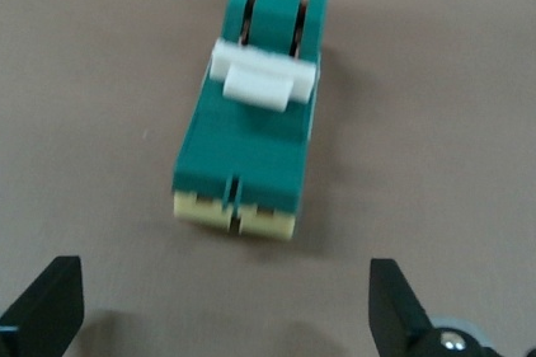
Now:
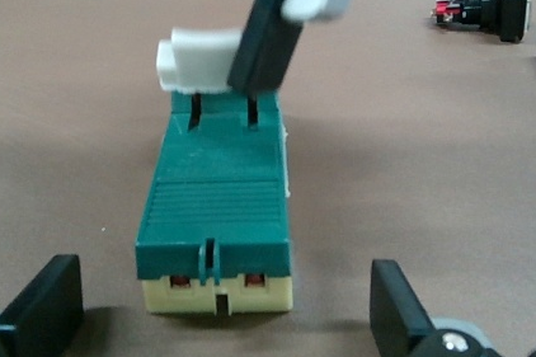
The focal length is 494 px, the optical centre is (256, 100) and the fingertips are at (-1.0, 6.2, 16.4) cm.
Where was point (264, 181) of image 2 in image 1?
[291, 132]
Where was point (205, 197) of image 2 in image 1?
[237, 135]
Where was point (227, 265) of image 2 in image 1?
[246, 197]
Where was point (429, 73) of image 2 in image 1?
[477, 18]
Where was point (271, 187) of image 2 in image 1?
[295, 139]
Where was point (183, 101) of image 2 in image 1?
[234, 23]
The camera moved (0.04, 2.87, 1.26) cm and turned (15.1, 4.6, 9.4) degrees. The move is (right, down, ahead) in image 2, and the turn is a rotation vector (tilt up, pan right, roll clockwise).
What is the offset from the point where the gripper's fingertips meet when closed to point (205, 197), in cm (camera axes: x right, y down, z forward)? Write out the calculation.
Same point in image 1: (237, 135)
Lens distortion: small
With the camera's turn undone = (237, 135) rotated by (-15.1, -4.6, -9.4) degrees = (212, 278)
Shift in y = 278 − 197 = 81 px
Pixels from centre = 278 − 100 = 178 px
Depth = (focal length × move down − pixels from centre × move ahead) / shift = (494 × 2.87 − 178 × 1.26) / 81 = (1417.78 − 224.28) / 81 = 1193.5 / 81 = 14.7 cm
Right of the camera = (x − centre x) × depth / focal length = (205 − 256) × 14.7 / 494 = -1.5 cm
Down from the camera = (y − centre y) × depth / focal length = (197 − 100) × 14.7 / 494 = 2.9 cm
Offset = (right, down, depth) − fingertips = (-1.5, 2.9, 14.7) − (-1.0, 6.2, 16.4) = (-0.5, -3.3, -1.7) cm
Between the fingers? no
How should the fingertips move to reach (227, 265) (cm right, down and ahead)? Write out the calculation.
Same point in image 1: (246, 197)
Lens distortion: small
With the camera's turn undone = (246, 197) rotated by (-15.1, -4.6, -9.4) degrees = (232, 347)
Shift in y = 347 − 265 = 82 px
Pixels from centre = 347 − 100 = 247 px
Depth = (focal length × move down − pixels from centre × move ahead) / shift = (494 × 2.87 − 247 × 1.26) / 82 = (1417.78 − 311.22) / 82 = 1106.56 / 82 = 13.5 cm
Right of the camera = (x − centre x) × depth / focal length = (227 − 256) × 13.5 / 494 = -0.8 cm
Down from the camera = (y − centre y) × depth / focal length = (265 − 100) × 13.5 / 494 = 4.5 cm
Offset = (right, down, depth) − fingertips = (-0.8, 4.5, 13.5) − (-1.0, 6.2, 16.4) = (0.2, -1.7, -2.9) cm
Between the fingers? no
